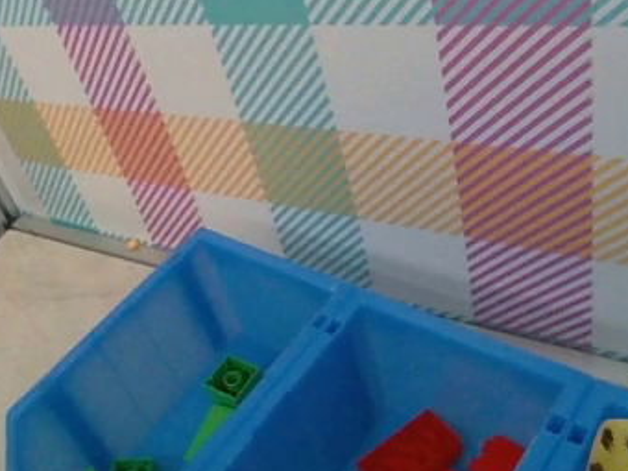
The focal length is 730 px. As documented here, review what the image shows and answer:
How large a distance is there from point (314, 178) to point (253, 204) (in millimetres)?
84

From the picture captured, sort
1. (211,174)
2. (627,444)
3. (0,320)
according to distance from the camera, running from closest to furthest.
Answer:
1. (627,444)
2. (211,174)
3. (0,320)

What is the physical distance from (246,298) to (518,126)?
23.8 cm

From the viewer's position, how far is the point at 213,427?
0.53 m

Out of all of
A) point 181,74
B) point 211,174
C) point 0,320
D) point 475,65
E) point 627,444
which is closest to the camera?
point 627,444

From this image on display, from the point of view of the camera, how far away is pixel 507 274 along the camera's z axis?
1.859ft

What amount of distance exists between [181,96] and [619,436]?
54.6 centimetres

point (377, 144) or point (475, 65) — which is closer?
point (475, 65)

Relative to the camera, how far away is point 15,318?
2.371 feet

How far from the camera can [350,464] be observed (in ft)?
1.70

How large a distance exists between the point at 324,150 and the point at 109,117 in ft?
0.75

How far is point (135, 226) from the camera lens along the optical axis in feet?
2.56

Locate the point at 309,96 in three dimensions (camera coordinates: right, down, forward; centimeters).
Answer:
(-0.4, -10.2, 53.4)

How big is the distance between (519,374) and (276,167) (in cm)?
26.5

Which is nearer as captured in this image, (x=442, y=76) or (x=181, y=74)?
(x=442, y=76)

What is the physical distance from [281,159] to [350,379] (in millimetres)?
195

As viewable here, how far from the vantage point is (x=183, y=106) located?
1.992 ft

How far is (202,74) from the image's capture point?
57.0 cm

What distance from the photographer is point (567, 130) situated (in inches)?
18.02

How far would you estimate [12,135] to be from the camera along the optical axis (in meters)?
0.78

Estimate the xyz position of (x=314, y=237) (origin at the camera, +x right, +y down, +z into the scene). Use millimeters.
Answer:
(-1, 1, 646)

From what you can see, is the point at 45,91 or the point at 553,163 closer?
the point at 553,163

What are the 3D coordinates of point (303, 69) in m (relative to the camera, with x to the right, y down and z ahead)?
(-0.008, -0.120, 0.518)
